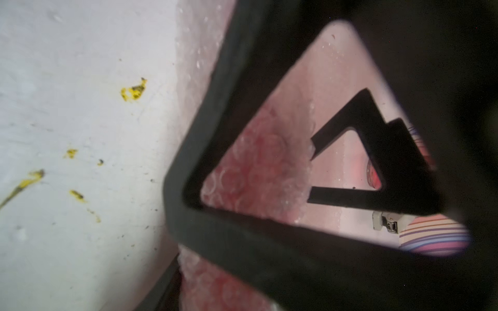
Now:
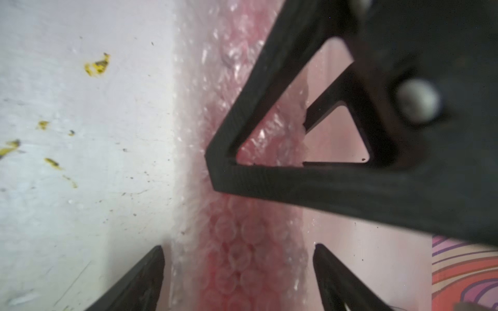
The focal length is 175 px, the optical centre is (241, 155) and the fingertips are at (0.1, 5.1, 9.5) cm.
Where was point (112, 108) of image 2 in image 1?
[144, 136]
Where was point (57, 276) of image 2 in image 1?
out of view
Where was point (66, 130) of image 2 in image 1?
[95, 159]
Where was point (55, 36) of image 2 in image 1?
[95, 58]
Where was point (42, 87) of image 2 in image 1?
[75, 112]
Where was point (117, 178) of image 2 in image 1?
[142, 211]
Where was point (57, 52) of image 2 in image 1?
[95, 75]
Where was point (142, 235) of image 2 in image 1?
[160, 270]
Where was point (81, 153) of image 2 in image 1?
[108, 184]
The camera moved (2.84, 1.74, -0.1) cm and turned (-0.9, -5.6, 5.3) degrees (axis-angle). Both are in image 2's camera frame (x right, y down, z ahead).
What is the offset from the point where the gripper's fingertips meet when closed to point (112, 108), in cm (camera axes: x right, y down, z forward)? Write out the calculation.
Match in image 1: (144, 136)
Lens distortion: small
Without the rotation = (144, 136) rotated by (0.9, 5.6, -5.3) degrees = (164, 142)
Shift in x = 164 - 112 = 52 px
Pixels from centre = 164 - 241 = -77 px
Depth = (focal length · move right - pixels from centre · move ahead) / shift = (175 · 2.84 - (-77) · (-0.1)) / 52 = (497 - 7.7) / 52 = 489.3 / 52 = 9.4 cm
Right of the camera = (x - centre x) · depth / focal length = (112 - 241) · 9.4 / 175 = -6.9 cm
Down from the camera = (y - centre y) · depth / focal length = (108 - 155) · 9.4 / 175 = -2.5 cm
Offset = (right, down, depth) - fingertips = (-6.9, -2.5, 9.4) - (0.1, 5.1, 9.5) = (-7.0, -7.6, -0.1) cm
Between the fingers? no
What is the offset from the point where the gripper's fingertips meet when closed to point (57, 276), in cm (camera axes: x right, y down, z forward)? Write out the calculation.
Match in image 1: out of view, so can't triangulate
Depth ≈ 8.2 cm
Right of the camera ≈ -8.6 cm
Down from the camera ≈ 5.4 cm
Offset = (right, down, depth) - fingertips = (-8.6, 5.4, 8.2) - (0.1, 5.1, 9.5) = (-8.7, 0.3, -1.3) cm
Between the fingers? no
